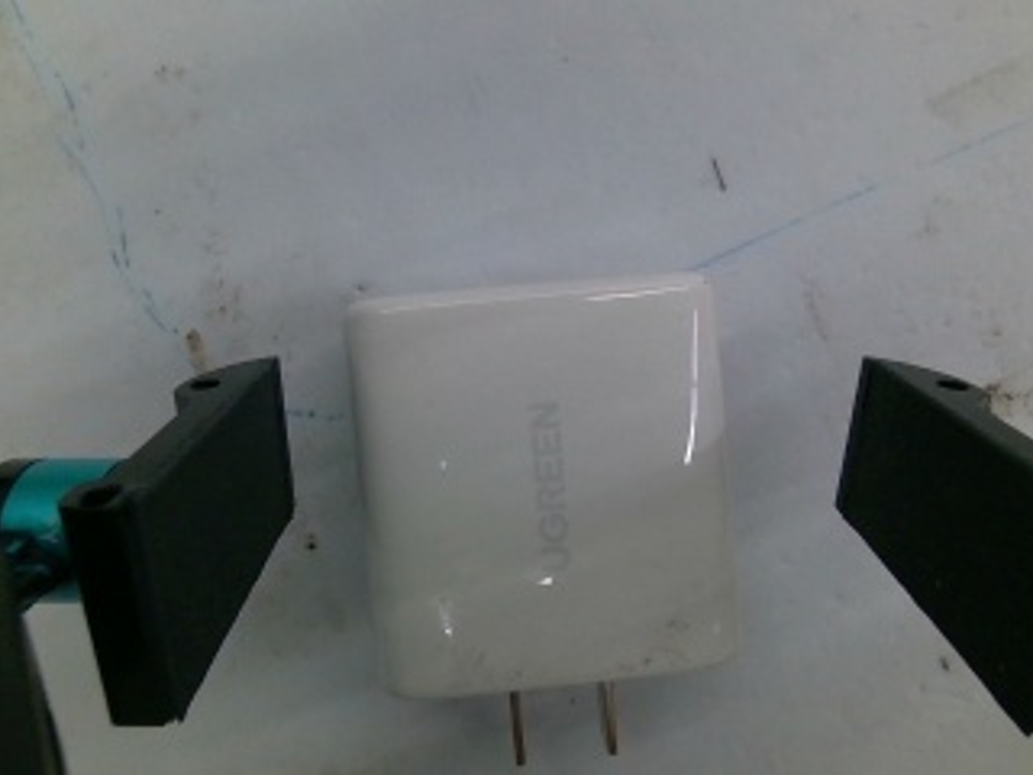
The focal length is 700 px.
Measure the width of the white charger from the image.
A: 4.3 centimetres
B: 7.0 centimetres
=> A
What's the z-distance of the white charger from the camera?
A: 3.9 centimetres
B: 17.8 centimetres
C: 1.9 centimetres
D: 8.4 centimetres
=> D
